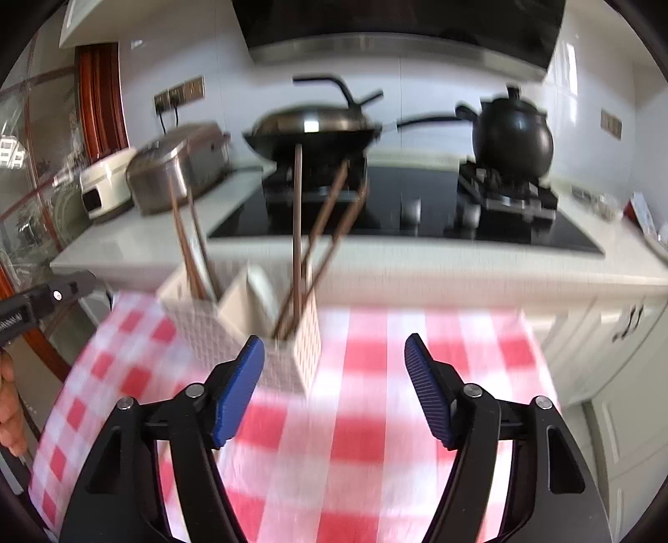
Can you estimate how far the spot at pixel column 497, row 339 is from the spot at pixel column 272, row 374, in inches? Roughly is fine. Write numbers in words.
Thirteen inches.
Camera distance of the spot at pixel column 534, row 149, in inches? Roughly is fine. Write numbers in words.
Fifteen inches.
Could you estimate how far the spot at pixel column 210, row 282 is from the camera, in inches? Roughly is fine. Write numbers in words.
Eleven inches.
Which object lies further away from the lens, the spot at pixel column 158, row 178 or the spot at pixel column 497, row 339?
The spot at pixel column 158, row 178.
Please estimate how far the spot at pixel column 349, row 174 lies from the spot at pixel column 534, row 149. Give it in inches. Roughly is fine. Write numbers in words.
Sixteen inches.
